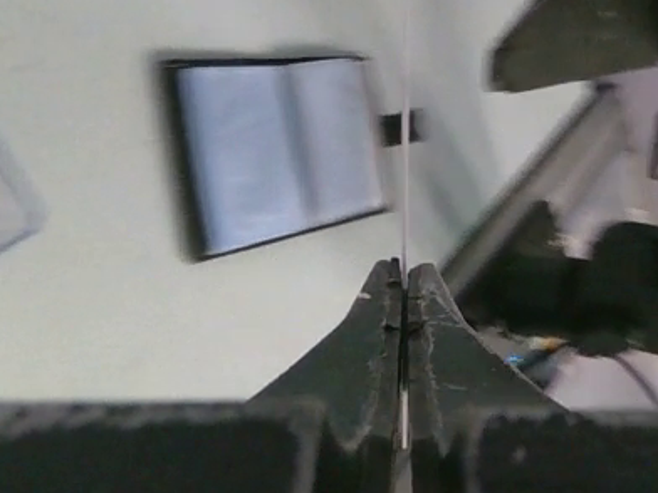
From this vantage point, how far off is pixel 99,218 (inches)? 13.9 inches
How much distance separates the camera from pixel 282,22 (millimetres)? 431 millimetres
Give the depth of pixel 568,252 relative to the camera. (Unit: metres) 0.658 metres
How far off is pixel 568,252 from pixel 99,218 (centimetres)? 44.9 centimetres
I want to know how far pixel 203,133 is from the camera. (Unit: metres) 0.382 metres
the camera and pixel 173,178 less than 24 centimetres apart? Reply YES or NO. NO
